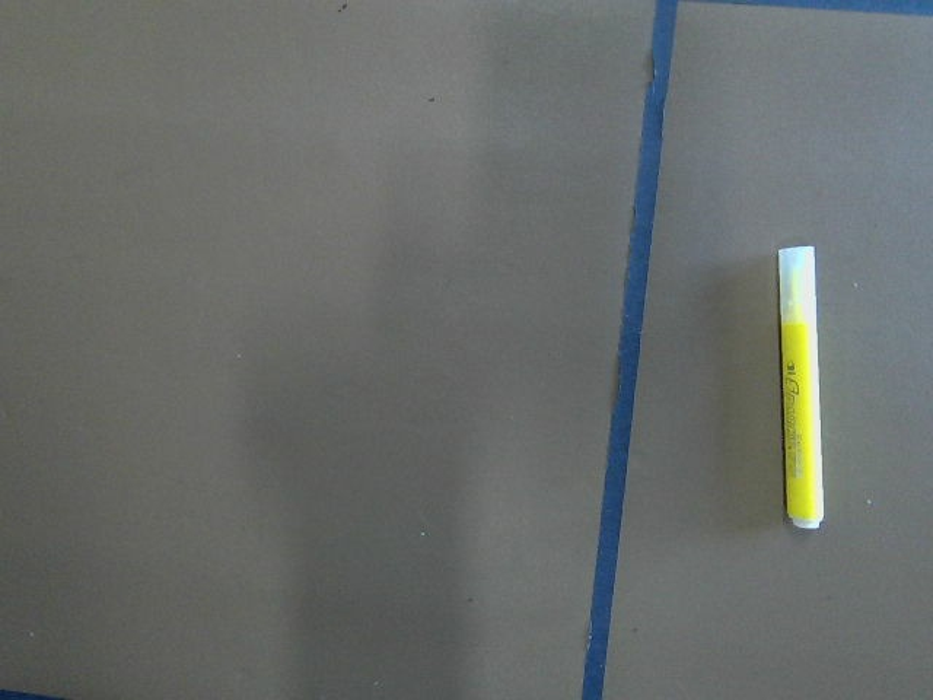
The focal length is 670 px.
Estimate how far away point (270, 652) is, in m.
0.352
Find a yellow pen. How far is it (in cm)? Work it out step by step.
Location: (801, 385)
Opposite edges: (795, 247), (804, 528)
Size in pixels = sqrt((804 - 795)^2 + (528 - 247)^2) = 281 px
True size: about 13.3 cm
Depth = focal length * true size / size in pixels = 670 * 13.3 / 281 = 31.7 cm
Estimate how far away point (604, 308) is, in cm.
33.2
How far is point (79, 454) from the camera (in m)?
0.357
